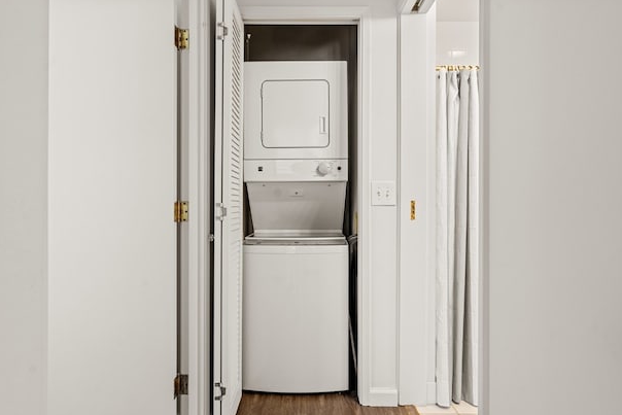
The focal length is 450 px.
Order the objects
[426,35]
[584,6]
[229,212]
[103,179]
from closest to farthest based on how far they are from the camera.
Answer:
[584,6], [103,179], [229,212], [426,35]

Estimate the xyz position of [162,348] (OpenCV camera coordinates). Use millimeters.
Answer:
(-554, 525, 1659)

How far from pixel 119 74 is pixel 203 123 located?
13.1 inches

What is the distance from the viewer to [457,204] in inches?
94.3

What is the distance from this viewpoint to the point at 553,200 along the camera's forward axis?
744 millimetres

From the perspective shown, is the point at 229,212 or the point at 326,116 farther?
the point at 326,116

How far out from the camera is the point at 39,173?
52 cm

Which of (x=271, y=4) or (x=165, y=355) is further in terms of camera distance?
(x=271, y=4)

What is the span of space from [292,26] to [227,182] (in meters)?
1.67

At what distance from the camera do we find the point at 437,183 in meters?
2.38

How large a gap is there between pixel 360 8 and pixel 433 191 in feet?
3.36

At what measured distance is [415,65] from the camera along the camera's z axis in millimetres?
2314

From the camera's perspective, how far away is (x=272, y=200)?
265 cm

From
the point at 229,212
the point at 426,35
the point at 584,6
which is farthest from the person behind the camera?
the point at 426,35

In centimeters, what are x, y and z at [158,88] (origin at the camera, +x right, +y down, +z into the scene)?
(-56, -44, 163)

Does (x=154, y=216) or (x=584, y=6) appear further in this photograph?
(x=154, y=216)

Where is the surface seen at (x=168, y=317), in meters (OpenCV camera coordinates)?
(-0.53, 0.41, 1.66)

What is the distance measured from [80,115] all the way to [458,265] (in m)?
1.91

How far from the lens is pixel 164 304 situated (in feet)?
5.43

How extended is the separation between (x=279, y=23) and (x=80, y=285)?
64.2 inches

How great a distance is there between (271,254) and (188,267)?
72 centimetres

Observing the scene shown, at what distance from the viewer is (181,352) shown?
1.74 metres

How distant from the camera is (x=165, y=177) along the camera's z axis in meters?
1.65
